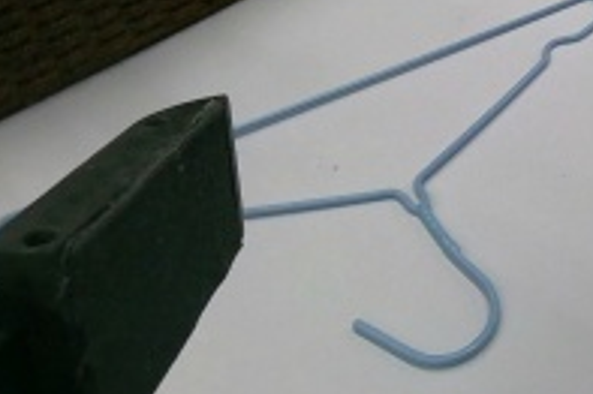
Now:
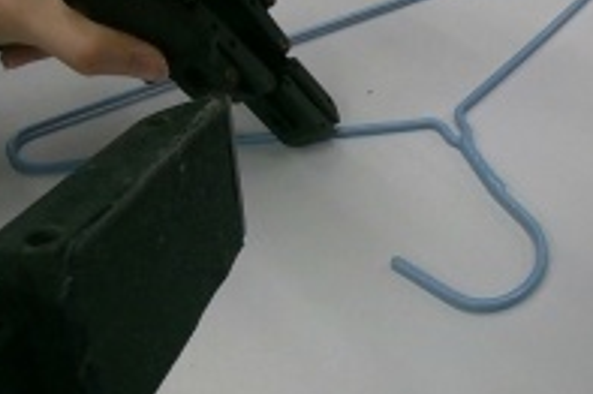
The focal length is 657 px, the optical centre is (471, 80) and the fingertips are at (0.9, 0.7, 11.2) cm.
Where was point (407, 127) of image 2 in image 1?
[369, 199]
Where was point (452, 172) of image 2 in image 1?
[411, 238]
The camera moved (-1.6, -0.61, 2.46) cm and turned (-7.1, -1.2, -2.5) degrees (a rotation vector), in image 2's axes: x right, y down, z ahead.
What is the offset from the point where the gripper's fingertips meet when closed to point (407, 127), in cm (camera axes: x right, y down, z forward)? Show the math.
Same point in image 1: (369, 199)
Lens distortion: small
Corrected for the turn = (369, 199) rotated by (7.1, 1.2, 2.5) degrees = (381, 112)
Shift in x = 381 − 407 = -26 px
Pixels from centre = 381 − 471 = -90 px
Depth = (focal length × move right − pixels from centre × move ahead) ÷ shift = (657 × (-1.6) − (-90) × 2.46) ÷ (-26) = (-1051.2 − (-221.4)) ÷ (-26) = -829.8 ÷ (-26) = 31.9 cm
Right of the camera = (x − centre x) × depth ÷ focal length = (407 − 471) × 31.9 ÷ 657 = -3.1 cm
Down from the camera = (y − centre y) × depth ÷ focal length = (127 − 80) × 31.9 ÷ 657 = 2.3 cm
From the fingertips = (right, down, depth) − fingertips = (-3.1, 2.3, 31.9) − (0.9, 0.7, 11.2) = (-4.0, 1.6, 20.7) cm
If I closed now, would that point be between the fingertips? no
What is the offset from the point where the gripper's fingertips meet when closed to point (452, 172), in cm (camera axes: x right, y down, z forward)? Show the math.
Same point in image 1: (411, 238)
Lens distortion: small
Corrected for the turn = (411, 238) rotated by (7.1, 1.2, 2.5) degrees = (421, 151)
Shift in x = 421 − 452 = -31 px
Pixels from centre = 421 − 471 = -50 px
Depth = (focal length × move right − pixels from centre × move ahead) ÷ shift = (657 × (-1.6) − (-50) × 2.46) ÷ (-31) = (-1051.2 − (-123)) ÷ (-31) = -928.2 ÷ (-31) = 29.9 cm
Right of the camera = (x − centre x) × depth ÷ focal length = (452 − 471) × 29.9 ÷ 657 = -0.9 cm
Down from the camera = (y − centre y) × depth ÷ focal length = (172 − 80) × 29.9 ÷ 657 = 4.2 cm
From the fingertips = (right, down, depth) − fingertips = (-0.9, 4.2, 29.9) − (0.9, 0.7, 11.2) = (-1.8, 3.5, 18.7) cm
If I closed now, would that point be between the fingertips? no
